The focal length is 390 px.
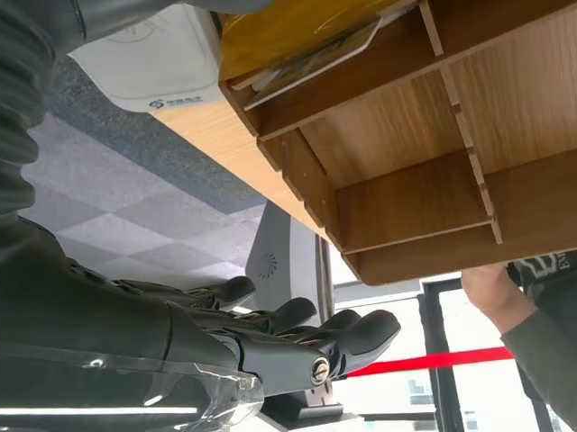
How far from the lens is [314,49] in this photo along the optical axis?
0.588ft

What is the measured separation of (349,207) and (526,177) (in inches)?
4.63

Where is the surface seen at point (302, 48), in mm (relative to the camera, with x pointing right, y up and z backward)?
(7, 78, -181)

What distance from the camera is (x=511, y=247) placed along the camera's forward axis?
23.8 centimetres

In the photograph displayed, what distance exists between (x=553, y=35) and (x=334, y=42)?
12.0cm

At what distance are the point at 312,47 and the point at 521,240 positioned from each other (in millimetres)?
173

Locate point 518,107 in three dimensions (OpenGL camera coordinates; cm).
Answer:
(13.7, 6.5, -22.8)

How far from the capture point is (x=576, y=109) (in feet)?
0.735

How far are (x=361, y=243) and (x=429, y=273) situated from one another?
0.163 feet

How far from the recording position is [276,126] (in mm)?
212

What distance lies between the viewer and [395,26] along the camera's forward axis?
19.5 centimetres

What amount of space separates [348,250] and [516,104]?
136 millimetres

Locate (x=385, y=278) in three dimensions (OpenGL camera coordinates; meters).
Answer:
(0.069, -0.045, -0.275)

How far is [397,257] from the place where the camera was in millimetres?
276

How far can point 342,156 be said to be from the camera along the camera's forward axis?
27.2cm

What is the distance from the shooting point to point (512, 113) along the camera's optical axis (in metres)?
0.231

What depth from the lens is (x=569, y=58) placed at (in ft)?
0.673

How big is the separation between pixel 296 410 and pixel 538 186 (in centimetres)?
103.0
